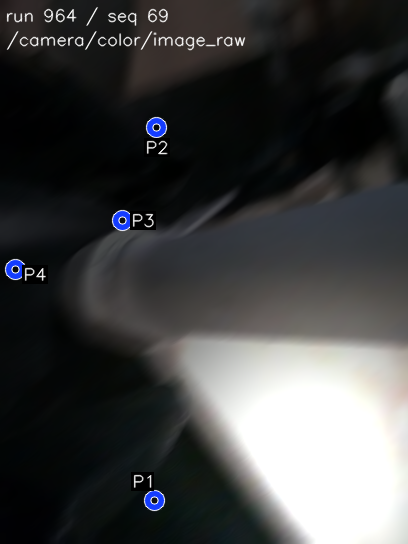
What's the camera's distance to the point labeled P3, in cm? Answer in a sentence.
Its depth is about 19.6 cm.
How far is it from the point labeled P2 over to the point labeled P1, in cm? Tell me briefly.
roughly 23.1 cm
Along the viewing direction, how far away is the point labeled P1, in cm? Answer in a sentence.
I'd estimate 19.7 cm.
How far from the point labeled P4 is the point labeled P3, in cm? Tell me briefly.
Just about 6.3 cm.
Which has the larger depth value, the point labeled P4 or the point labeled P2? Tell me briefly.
The point labeled P2, I'd say.
